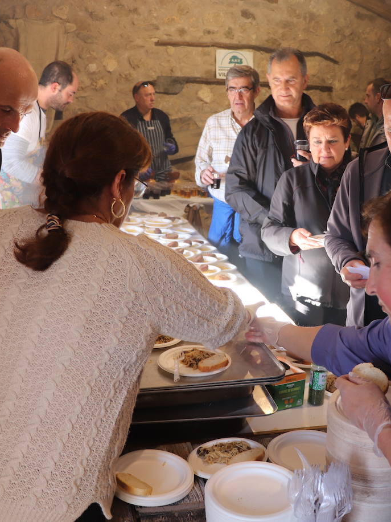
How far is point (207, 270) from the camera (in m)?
3.082
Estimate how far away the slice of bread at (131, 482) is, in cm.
129.2
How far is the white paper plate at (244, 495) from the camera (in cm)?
124.4
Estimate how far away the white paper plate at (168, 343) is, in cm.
195.8
